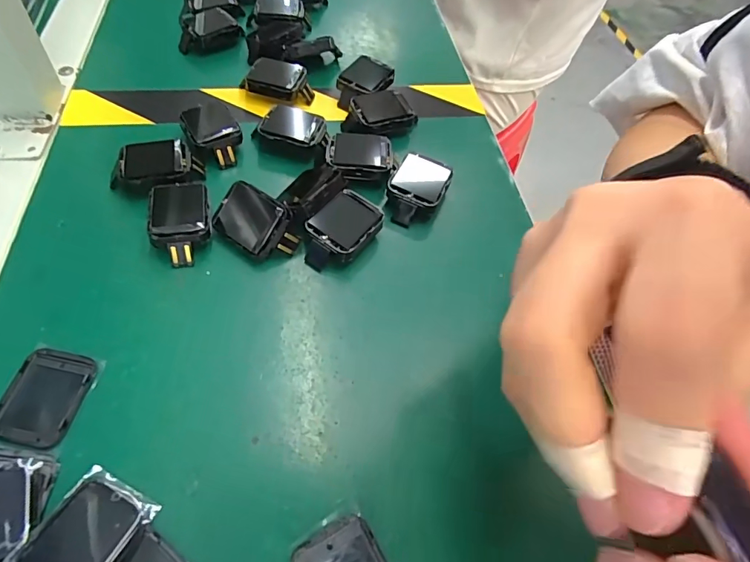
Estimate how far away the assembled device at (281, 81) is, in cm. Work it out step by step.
Edge pixels: (243, 78), (314, 97)
Physical size ≈ 5.3 cm
Apparent size = √((314 - 243)² + (97 - 78)²) = 73 px
Focal length ≈ 450 px
Depth = focal length × physical size / apparent size = 450 × 5.3 / 73 = 32.7 cm
